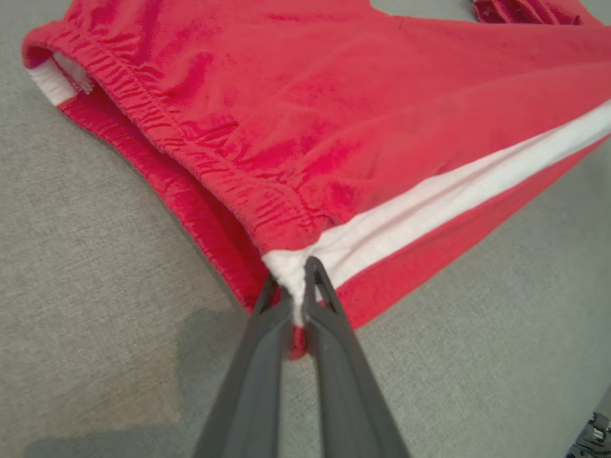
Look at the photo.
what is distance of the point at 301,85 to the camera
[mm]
196 mm

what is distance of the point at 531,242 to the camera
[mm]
247 mm

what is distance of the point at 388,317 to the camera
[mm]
181 mm

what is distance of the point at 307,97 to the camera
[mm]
193 mm

